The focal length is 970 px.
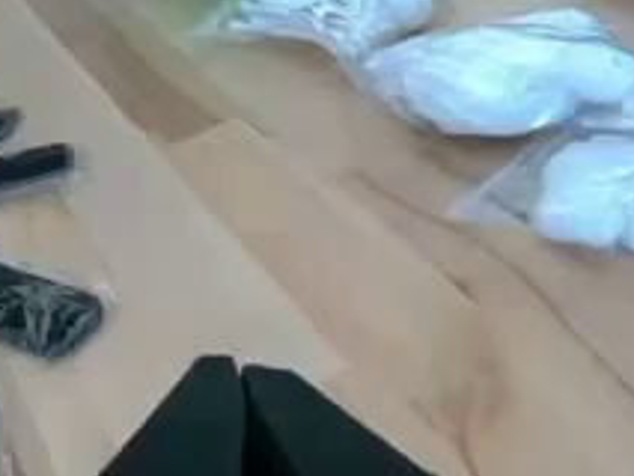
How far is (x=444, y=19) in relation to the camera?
1.463 feet

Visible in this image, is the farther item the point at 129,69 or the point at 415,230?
the point at 129,69

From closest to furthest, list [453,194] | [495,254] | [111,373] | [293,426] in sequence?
1. [293,426]
2. [111,373]
3. [495,254]
4. [453,194]

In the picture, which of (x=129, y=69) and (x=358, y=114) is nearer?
(x=358, y=114)

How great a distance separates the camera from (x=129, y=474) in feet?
0.243

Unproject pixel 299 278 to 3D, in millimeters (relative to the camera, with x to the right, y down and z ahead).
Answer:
(-7, 13, 317)

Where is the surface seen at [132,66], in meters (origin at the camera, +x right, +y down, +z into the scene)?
(-0.088, -0.081, 0.451)

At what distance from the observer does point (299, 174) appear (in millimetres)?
364

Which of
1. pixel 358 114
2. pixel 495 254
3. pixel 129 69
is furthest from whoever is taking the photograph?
pixel 129 69

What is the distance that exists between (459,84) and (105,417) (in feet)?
0.552

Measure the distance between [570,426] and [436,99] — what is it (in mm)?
135

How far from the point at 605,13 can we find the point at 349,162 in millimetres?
143

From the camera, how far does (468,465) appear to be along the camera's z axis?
0.828ft

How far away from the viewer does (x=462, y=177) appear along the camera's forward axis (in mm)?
349

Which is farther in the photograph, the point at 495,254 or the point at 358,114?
the point at 358,114

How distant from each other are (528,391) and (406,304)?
4.7 cm

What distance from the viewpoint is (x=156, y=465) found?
0.248 feet

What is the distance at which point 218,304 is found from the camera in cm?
31.0

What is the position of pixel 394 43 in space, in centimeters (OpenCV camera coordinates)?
(3.2, -8.4, 43.0)

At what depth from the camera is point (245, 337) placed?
297mm

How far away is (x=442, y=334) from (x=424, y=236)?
4.7cm

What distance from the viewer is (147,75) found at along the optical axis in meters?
0.441

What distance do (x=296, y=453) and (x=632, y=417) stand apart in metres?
0.198
